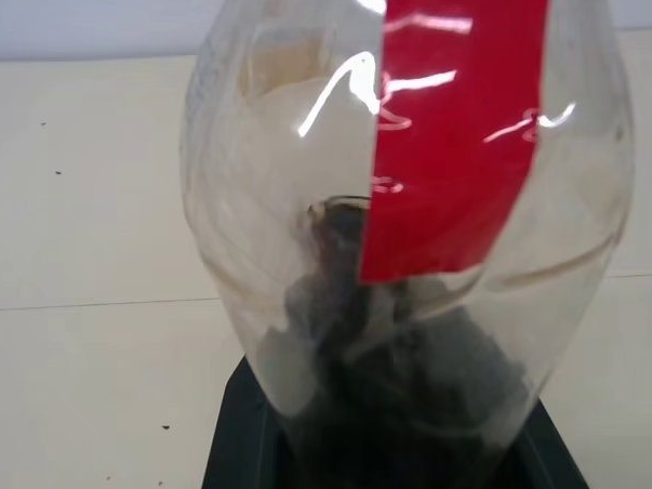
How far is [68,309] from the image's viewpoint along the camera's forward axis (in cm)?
18.3

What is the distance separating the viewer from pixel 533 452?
0.064 m

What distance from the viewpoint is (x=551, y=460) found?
0.205 ft

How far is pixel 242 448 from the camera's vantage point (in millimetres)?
61

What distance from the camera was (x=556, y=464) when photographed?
0.062 metres

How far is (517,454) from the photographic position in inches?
2.51

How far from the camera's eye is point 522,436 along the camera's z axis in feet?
0.217
